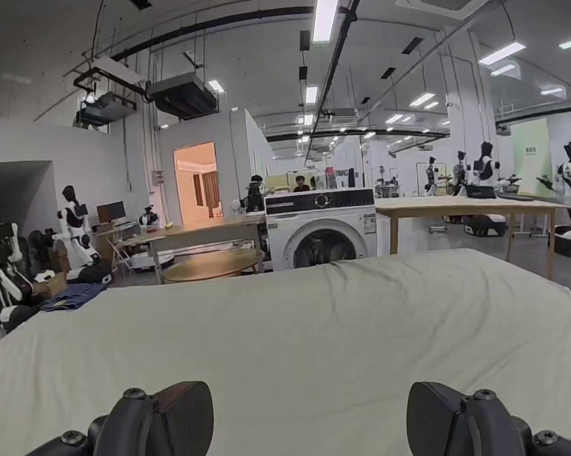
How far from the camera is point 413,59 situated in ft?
21.61

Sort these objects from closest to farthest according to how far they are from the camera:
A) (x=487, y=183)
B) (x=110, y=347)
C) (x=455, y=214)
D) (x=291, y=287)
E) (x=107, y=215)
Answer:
(x=110, y=347) < (x=291, y=287) < (x=455, y=214) < (x=487, y=183) < (x=107, y=215)

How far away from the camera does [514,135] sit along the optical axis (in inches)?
138.50

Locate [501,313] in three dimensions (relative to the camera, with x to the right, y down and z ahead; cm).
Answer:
(48.3, 17.4, 40.7)

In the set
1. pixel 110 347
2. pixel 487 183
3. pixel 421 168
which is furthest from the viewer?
pixel 421 168

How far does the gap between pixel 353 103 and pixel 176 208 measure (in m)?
6.55

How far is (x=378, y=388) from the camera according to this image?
301 millimetres

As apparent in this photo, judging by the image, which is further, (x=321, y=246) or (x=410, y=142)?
(x=410, y=142)

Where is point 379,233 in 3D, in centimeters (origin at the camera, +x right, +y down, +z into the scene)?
(54.0, 2.2, 140.2)

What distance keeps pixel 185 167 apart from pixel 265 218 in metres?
6.33

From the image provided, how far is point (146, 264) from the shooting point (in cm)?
348.8

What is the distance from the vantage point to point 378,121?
762.6cm

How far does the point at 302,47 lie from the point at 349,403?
27.363ft

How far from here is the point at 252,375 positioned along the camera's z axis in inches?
14.78

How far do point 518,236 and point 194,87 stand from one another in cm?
671.7

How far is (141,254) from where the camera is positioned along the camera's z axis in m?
3.58

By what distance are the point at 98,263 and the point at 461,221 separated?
6.27 m

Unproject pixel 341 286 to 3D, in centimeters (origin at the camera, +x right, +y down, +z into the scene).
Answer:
(16.1, 16.9, 71.0)

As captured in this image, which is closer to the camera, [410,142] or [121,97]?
[121,97]

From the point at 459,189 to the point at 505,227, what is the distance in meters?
1.59

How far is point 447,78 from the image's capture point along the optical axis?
17.005 ft

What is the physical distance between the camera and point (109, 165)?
16.736 ft

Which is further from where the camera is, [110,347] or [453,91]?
[453,91]
